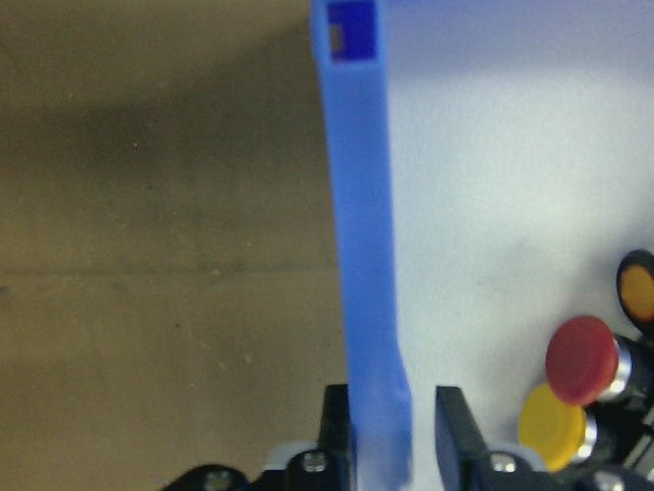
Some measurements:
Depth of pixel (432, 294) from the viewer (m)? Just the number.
0.266

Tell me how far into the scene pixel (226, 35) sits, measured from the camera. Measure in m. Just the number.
0.233

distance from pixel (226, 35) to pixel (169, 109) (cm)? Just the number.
4.1

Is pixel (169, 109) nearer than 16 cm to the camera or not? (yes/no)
no

